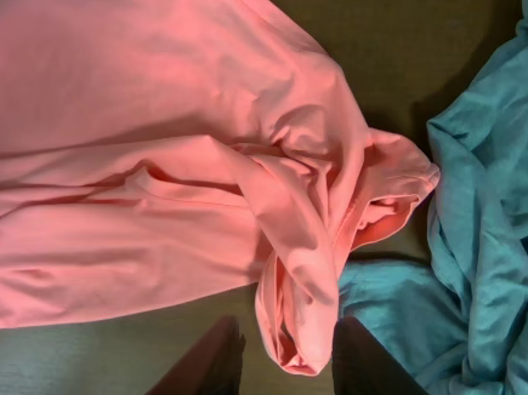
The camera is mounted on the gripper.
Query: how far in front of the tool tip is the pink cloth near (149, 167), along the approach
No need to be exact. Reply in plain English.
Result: Something like 254 millimetres.
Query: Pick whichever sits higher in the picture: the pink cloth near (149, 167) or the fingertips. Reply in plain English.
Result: The pink cloth near (149, 167) is higher in the picture.
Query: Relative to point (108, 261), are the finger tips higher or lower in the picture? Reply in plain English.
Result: In the picture, the finger tips appear lower than point (108, 261).
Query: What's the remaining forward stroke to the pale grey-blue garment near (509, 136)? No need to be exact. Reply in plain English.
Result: Approx. 226 millimetres.
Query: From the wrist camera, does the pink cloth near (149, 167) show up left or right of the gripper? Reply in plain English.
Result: Left, as far as I can tell.
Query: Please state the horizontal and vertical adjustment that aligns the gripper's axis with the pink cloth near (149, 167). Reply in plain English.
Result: Move 122 millimetres to the left and 55 millimetres down.
